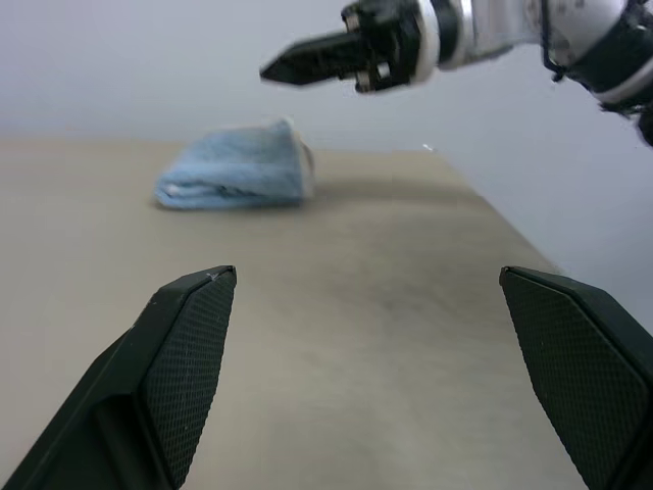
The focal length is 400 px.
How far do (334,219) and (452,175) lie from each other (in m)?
0.204

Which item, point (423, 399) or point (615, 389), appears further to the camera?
point (423, 399)

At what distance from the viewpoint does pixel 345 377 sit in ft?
0.682

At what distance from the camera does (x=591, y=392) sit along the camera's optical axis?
0.068m

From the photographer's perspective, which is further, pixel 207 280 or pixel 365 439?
pixel 365 439

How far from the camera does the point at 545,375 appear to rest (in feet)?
0.273

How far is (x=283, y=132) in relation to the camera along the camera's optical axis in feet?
1.286

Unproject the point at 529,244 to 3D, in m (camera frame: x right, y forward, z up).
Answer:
(0.176, 0.348, 0.002)

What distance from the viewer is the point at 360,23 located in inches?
11.14

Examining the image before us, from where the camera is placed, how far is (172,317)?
7.0cm

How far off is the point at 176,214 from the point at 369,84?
7.84 inches

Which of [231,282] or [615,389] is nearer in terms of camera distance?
[615,389]

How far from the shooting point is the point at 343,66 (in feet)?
0.988

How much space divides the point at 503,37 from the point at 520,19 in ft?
0.049

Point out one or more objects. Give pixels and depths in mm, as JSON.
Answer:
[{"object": "towel", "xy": [237, 165], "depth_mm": 383}]

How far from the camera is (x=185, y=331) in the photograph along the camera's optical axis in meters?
0.072

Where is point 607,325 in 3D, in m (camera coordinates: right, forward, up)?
(0.048, 0.067, -0.013)

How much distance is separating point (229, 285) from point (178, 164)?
1.072 ft
